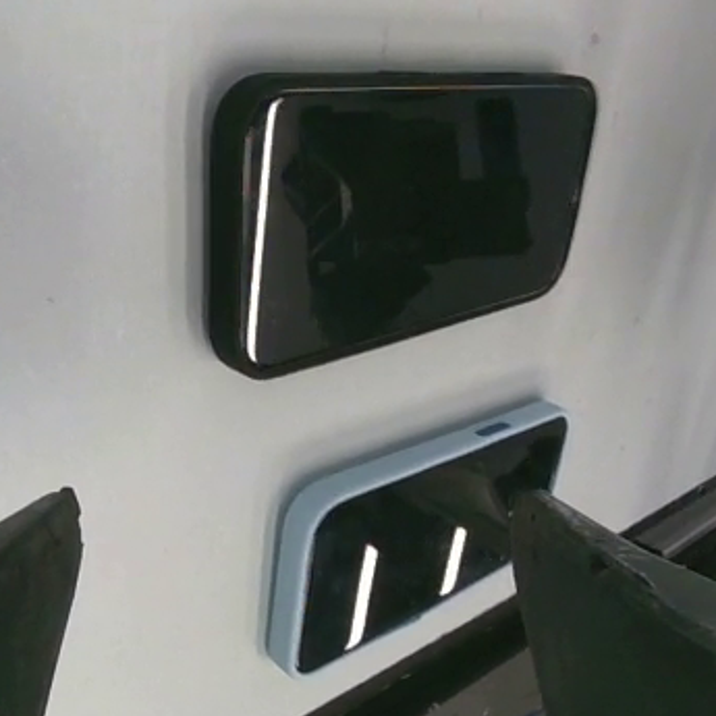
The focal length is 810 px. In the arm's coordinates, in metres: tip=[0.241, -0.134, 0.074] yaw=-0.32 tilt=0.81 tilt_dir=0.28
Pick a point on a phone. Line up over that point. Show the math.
Phone: at (391, 206)
Spot straight below the gripper: (111, 383)
Gap right in the image ≈ 0.085 m
Gap up in the image ≈ 0.030 m
Image right, in the arm's axes = (cos(yaw), sin(yaw)) = (cos(-0.32), sin(-0.32)) = (0.949, -0.315)
Image up, in the arm's axes = (-sin(yaw), cos(yaw)) = (0.315, 0.949)
Move = gap right · image right + gap up · image up = 0.085 · (0.949, -0.315) + 0.030 · (0.315, 0.949) = (0.090, 0.002) m
Target = tip + move = (0.241, -0.134) + (0.090, 0.002) = (0.331, -0.132) m
Distance to move = √(0.090² + 0.002²) = 0.090 m
Already lined up (within 0.02 m)? 0.090 ≥ 0.02, so no
